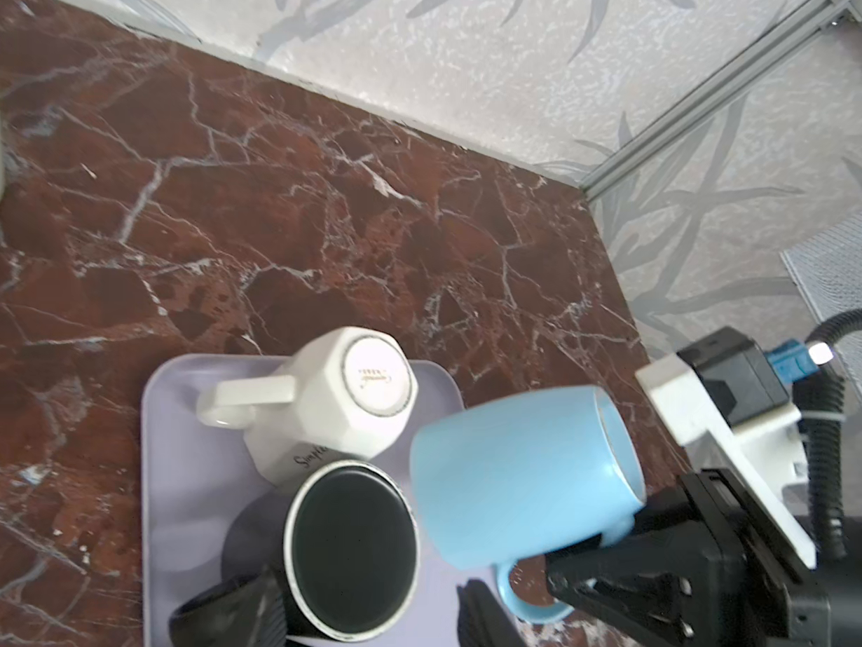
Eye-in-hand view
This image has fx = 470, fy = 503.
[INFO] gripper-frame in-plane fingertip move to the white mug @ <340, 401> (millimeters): 13 to the left, 52 down
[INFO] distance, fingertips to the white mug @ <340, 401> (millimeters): 158
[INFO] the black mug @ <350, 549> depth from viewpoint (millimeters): 238
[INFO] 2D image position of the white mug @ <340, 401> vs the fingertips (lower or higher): higher
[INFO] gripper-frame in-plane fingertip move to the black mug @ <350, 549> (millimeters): 8 to the left, 108 down
